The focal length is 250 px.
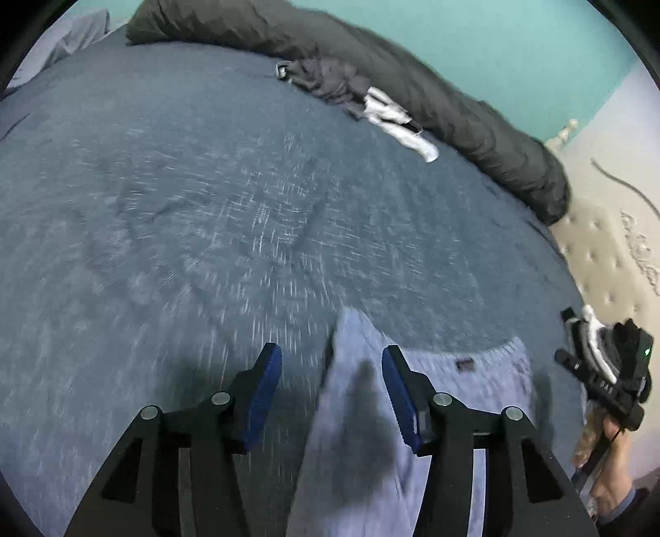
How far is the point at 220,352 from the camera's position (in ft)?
0.439

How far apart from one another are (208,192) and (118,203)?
0.078m

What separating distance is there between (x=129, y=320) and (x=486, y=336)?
349 mm

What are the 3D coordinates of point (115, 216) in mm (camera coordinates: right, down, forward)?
(-157, -49, 132)

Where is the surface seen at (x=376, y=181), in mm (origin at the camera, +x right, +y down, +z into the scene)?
(61, -136, 315)

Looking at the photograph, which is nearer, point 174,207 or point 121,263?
point 121,263

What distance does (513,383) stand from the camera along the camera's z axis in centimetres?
23.7

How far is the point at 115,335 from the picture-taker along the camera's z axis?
0.104 m

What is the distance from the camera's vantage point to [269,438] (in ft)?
0.401

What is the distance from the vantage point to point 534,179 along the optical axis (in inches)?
26.21

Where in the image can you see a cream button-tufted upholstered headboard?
(610, 244)

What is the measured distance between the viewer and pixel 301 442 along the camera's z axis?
0.129m

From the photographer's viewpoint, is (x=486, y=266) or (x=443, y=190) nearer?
(x=486, y=266)

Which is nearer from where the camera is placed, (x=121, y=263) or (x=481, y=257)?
(x=121, y=263)

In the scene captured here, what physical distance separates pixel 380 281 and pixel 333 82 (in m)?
0.432

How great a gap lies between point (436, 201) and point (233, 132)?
1.058 ft

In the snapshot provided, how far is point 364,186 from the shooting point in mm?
292

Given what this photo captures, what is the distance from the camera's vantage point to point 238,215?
18.5 cm
